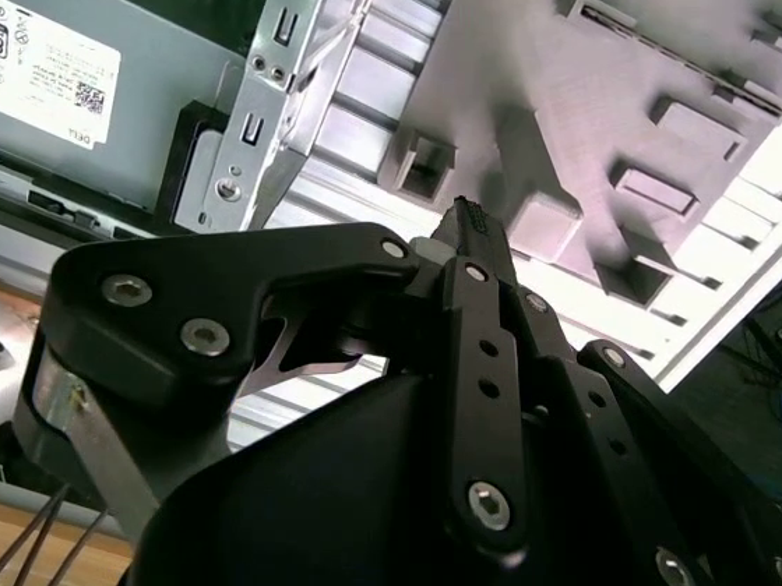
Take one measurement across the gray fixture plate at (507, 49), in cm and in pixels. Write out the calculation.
True size ≈ 21.5 cm
Edge pixels: (444, 20), (744, 163)
Size in pixels = sqrt((744 - 444)^2 + (163 - 20)^2) = 332 px
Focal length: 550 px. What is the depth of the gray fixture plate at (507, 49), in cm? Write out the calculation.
Distance from the camera = focal length * true size / size in pixels = 550 * 21.5 / 332 = 35.6 cm
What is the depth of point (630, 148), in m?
0.359
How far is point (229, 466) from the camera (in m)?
0.062
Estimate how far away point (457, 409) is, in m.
0.077
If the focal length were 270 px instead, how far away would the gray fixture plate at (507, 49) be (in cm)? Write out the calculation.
Distance from the camera = focal length * true size / size in pixels = 270 * 21.5 / 332 = 17.5 cm
